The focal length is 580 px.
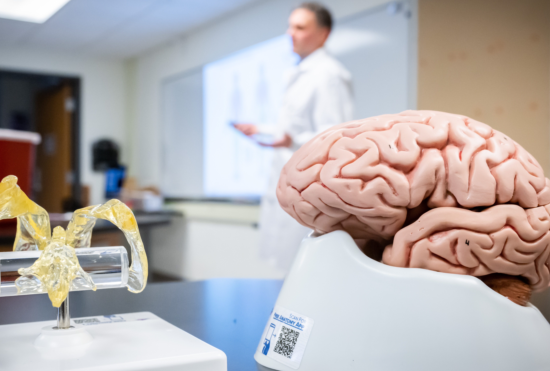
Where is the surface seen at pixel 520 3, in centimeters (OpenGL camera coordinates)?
(133, 98, -319)

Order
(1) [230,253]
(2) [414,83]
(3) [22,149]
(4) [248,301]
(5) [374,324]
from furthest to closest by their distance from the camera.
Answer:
(1) [230,253], (2) [414,83], (3) [22,149], (4) [248,301], (5) [374,324]

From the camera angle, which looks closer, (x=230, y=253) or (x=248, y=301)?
(x=248, y=301)

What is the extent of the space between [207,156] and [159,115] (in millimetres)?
1215

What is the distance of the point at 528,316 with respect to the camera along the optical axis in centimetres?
59

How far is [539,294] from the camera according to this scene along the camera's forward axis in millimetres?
1136

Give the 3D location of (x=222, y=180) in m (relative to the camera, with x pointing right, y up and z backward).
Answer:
(-0.53, 0.05, -5.85)

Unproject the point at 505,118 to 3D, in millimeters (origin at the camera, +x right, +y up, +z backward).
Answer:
(1274, 369, -3258)

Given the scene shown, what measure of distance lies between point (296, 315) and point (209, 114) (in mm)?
5512

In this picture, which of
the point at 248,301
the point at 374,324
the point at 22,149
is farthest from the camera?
the point at 22,149

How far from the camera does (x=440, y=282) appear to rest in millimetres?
571

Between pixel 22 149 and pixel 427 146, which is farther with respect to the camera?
pixel 22 149

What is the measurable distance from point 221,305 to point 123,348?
0.43 metres

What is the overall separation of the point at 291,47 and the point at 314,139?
3392 mm

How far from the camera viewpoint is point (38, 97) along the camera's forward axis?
8269mm

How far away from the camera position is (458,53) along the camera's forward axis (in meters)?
3.52

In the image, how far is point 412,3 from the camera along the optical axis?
384 cm

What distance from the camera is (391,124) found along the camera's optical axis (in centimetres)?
65

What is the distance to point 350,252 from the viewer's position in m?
0.59

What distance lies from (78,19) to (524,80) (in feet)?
14.1

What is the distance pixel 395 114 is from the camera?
2.18 feet

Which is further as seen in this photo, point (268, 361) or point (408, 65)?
point (408, 65)

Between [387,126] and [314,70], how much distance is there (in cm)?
213
